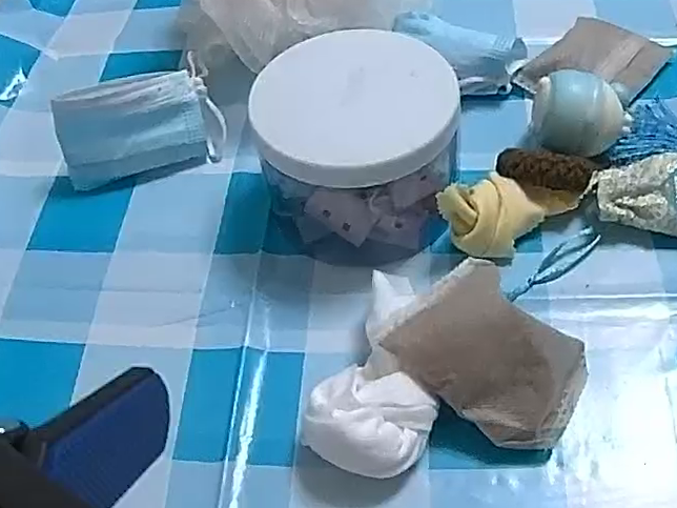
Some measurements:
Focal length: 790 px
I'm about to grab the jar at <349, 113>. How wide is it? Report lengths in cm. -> 8.9 cm
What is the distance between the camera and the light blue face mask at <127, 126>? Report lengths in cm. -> 40.4 cm
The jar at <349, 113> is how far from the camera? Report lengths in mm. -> 350 mm
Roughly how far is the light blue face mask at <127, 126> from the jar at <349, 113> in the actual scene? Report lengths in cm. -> 13.9 cm
